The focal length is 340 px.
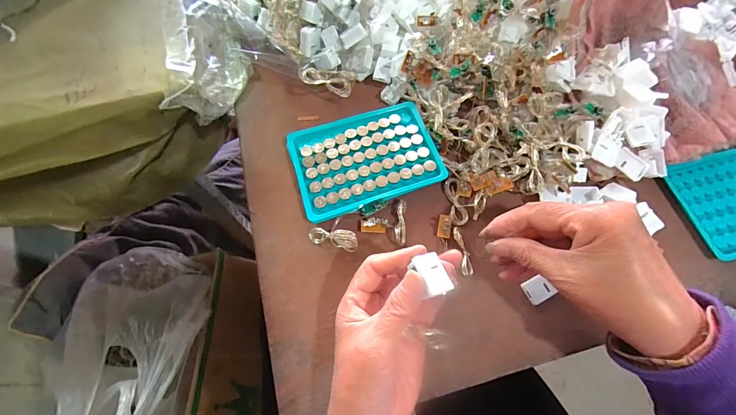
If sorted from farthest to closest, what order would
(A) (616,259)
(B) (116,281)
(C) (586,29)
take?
(B) (116,281), (C) (586,29), (A) (616,259)

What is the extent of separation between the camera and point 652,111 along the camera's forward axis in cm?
31.4

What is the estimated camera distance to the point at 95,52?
35.5 cm

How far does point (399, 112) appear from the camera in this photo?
1.124 ft

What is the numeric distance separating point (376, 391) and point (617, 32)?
38.4 centimetres

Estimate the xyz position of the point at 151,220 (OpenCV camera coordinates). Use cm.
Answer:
(-46.1, 2.8, 72.9)

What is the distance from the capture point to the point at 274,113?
0.37m

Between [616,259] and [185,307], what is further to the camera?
[185,307]

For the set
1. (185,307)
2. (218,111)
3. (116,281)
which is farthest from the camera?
(116,281)

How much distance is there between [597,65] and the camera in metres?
0.32

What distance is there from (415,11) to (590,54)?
0.18 metres

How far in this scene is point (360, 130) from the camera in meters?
0.33

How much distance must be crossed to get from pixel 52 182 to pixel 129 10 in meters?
0.24

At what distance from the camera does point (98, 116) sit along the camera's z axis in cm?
32.4

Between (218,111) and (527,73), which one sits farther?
(218,111)

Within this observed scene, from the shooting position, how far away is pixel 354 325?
23.2cm

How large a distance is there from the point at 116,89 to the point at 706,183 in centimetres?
57.4

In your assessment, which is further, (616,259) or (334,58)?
(334,58)

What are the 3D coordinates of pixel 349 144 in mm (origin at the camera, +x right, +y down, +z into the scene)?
(-18, -60, 328)

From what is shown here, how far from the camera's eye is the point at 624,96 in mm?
307

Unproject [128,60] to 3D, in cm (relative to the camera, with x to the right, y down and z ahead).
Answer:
(-24.5, -15.0, 35.0)
